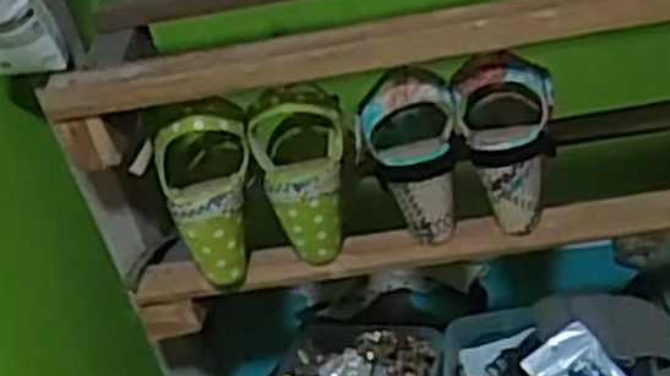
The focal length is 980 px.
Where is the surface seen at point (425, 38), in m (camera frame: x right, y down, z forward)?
(0.066, -0.108, 0.709)

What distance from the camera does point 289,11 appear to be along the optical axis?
87.6 centimetres

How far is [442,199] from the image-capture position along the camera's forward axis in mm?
773

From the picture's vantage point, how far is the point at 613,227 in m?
0.80

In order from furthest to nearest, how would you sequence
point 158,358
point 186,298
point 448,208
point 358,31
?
1. point 158,358
2. point 186,298
3. point 448,208
4. point 358,31

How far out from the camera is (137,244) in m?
0.92

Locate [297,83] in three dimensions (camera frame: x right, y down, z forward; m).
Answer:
(-0.029, -0.080, 0.759)

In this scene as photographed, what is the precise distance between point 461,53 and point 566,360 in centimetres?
32.3

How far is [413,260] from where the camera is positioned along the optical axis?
2.738 ft

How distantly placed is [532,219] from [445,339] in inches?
9.97

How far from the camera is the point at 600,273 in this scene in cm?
111.2

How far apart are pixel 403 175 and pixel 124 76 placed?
223 mm

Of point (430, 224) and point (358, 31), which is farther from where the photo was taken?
point (430, 224)

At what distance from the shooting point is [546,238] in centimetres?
80.8

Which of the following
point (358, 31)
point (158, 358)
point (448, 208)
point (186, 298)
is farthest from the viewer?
point (158, 358)

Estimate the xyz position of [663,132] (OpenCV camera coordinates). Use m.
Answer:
(0.332, -0.056, 0.972)

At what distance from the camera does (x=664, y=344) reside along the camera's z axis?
96.4 centimetres

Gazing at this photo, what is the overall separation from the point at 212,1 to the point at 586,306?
0.47 meters

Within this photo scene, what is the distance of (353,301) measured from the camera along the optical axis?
3.828ft

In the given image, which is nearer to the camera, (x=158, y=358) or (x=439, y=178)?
(x=439, y=178)

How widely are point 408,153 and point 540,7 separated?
170mm

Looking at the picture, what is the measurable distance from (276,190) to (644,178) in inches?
18.93

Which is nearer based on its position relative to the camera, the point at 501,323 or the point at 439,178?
the point at 439,178
